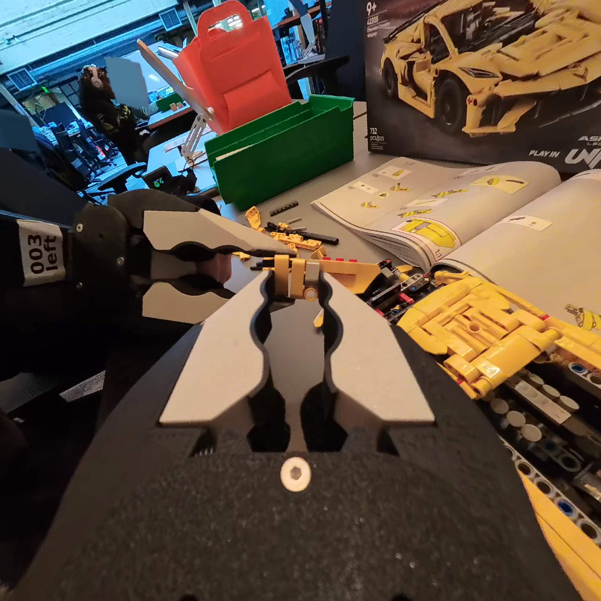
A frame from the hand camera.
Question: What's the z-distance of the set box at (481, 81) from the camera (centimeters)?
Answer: 32.2 centimeters

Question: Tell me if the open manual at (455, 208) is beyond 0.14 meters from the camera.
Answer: yes

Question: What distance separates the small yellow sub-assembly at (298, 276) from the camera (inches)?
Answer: 5.7 inches

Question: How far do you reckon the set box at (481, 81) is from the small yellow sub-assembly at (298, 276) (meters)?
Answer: 0.394 meters

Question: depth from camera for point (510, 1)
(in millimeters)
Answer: 268 millimeters

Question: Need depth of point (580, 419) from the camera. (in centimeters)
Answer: 14.5 centimeters

